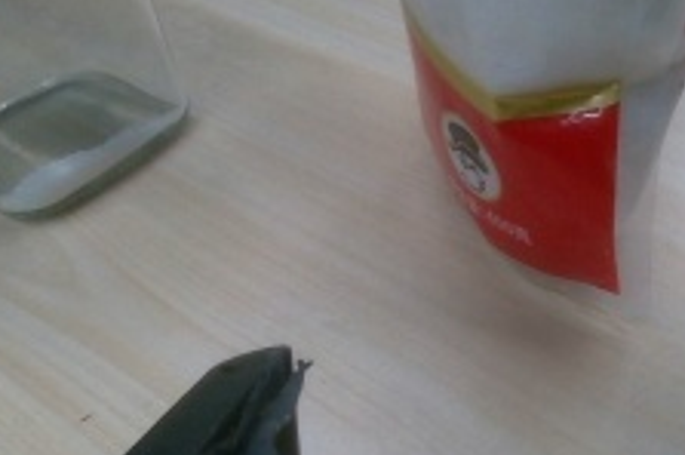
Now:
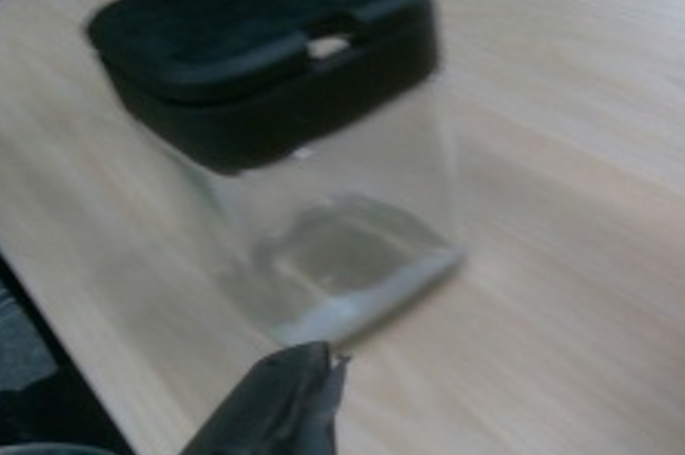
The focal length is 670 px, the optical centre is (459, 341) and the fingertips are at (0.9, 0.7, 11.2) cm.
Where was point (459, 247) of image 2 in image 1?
[181, 107]
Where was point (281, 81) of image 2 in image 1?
out of view
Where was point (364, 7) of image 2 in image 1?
out of view
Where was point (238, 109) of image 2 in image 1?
out of view
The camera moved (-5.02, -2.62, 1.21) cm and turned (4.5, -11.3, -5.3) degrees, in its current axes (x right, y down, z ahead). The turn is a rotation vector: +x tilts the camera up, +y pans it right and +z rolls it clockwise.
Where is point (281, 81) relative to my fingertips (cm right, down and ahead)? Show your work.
Match in image 1: out of view, so can't triangulate
Depth ≈ 14.7 cm
Right of the camera = (x - centre x) · depth / focal length = (281 - 459) · 14.7 / 670 = -3.9 cm
Down from the camera = (y - centre y) · depth / focal length = (81 - 341) · 14.7 / 670 = -5.7 cm
Offset = (right, down, depth) - fingertips = (-3.9, -5.7, 14.7) - (0.9, 0.7, 11.2) = (-4.8, -6.4, 3.5) cm
Would the fingertips close on that exact spot? no
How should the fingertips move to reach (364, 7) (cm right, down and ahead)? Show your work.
Match in image 1: out of view, so can't triangulate
Depth ≈ 15.3 cm
Right of the camera = (x - centre x) · depth / focal length = (364 - 459) · 15.3 / 670 = -2.2 cm
Down from the camera = (y - centre y) · depth / focal length = (7 - 341) · 15.3 / 670 = -7.6 cm
Offset = (right, down, depth) - fingertips = (-2.2, -7.6, 15.3) - (0.9, 0.7, 11.2) = (-3.1, -8.3, 4.1) cm
Would the fingertips close on that exact spot? no
